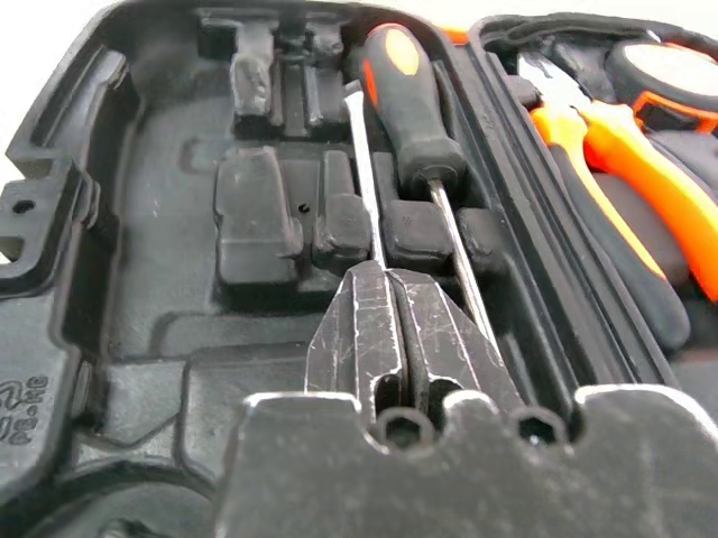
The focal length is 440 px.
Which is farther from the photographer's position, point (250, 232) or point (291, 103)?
point (291, 103)

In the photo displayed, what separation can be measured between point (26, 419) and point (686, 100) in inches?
9.79

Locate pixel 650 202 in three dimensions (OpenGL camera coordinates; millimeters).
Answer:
(108, 23, -159)

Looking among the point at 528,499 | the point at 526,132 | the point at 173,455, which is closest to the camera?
the point at 528,499

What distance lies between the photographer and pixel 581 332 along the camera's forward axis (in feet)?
0.356

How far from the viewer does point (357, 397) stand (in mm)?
61

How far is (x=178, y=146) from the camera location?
17.0 centimetres

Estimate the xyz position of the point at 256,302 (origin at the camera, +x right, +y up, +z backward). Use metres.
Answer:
(-0.027, -0.010, -0.125)

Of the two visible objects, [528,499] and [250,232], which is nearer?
[528,499]

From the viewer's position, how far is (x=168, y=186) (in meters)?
0.157

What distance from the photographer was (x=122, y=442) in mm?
96

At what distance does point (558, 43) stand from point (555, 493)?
0.730 feet

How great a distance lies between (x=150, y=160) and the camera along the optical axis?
0.535ft

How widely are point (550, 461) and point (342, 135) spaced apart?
151 mm

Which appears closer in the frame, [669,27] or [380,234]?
[380,234]

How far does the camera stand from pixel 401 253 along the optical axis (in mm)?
128

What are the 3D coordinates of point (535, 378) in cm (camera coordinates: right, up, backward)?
(4.7, -2.9, -11.4)

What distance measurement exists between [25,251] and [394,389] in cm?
9.4

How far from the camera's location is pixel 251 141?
0.567 feet

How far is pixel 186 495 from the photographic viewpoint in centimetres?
9.3

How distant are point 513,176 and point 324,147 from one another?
73 mm

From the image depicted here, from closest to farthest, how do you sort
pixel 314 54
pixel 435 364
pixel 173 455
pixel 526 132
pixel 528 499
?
1. pixel 528 499
2. pixel 435 364
3. pixel 173 455
4. pixel 526 132
5. pixel 314 54

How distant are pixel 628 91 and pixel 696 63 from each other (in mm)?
41
